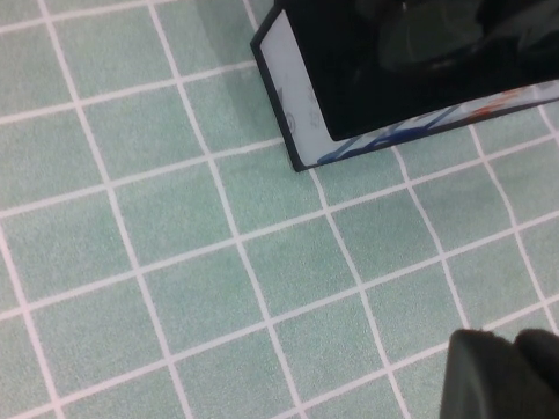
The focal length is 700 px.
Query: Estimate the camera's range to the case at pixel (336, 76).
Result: 31.9 centimetres.
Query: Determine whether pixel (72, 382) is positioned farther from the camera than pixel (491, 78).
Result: No.
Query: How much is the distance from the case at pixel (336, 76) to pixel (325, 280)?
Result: 9.5 centimetres.
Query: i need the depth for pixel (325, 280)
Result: 33.5 centimetres.
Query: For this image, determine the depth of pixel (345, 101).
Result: 31.7 centimetres.
